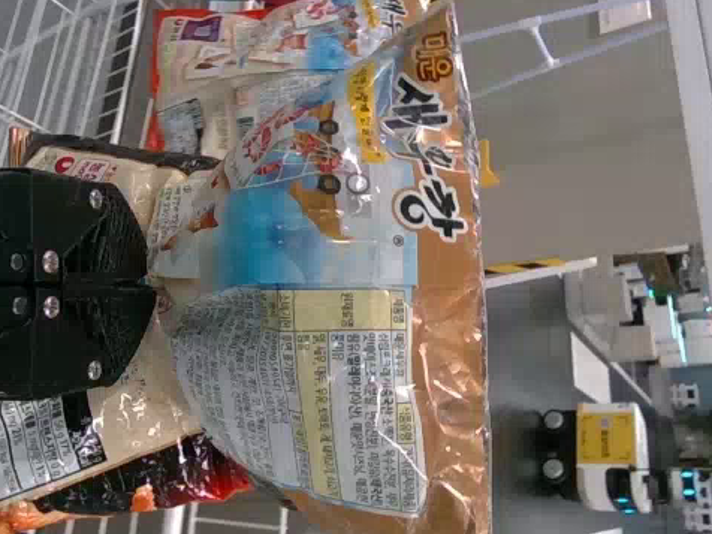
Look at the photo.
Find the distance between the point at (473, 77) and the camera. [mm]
1635
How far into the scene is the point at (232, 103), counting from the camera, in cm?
40.7
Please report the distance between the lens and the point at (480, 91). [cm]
160.2
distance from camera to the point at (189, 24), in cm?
44.3
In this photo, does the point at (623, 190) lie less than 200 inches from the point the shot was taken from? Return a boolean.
True
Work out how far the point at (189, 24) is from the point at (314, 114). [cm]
32.7
